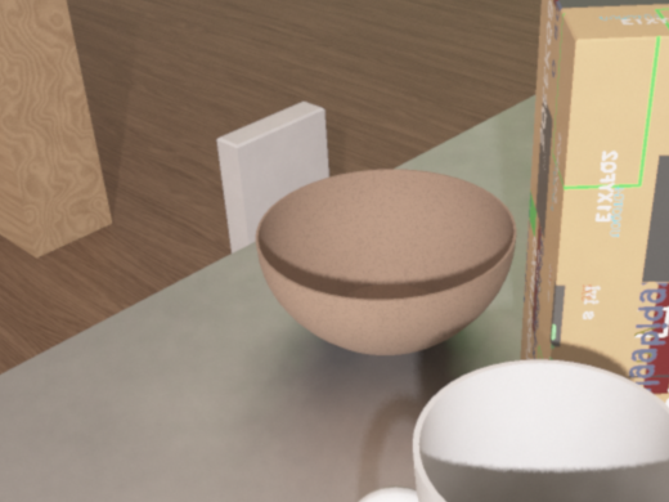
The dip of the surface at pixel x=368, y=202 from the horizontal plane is 72 deg.
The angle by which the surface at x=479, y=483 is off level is 86 deg.
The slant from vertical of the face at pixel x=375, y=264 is 48 deg.
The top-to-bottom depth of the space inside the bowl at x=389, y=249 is 0.064 m.
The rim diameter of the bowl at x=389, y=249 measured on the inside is 0.150 m.
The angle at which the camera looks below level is 31 deg.
